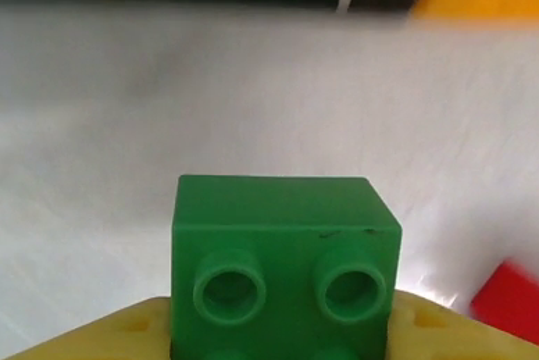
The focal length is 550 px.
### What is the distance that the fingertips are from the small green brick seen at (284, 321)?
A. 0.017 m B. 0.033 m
A

